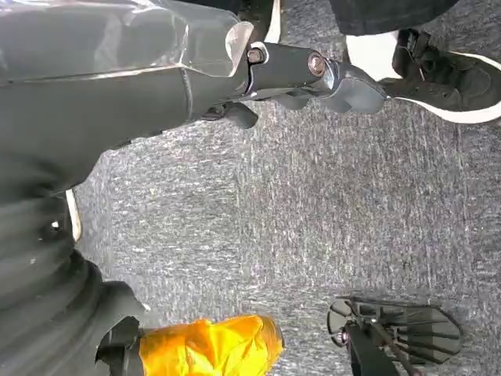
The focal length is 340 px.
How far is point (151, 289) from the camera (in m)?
0.920
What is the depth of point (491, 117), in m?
0.494
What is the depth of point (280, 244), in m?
0.719
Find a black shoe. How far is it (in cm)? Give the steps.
Pixel: (463, 86)
Edge pixels: (438, 115), (462, 53)
Apparent size = √((462 - 438)² + (115 - 53)²) = 66 px
True size ≈ 9.6 cm
Distance = focal length × true size / apparent size = 340 × 9.6 / 66 = 49.5 cm
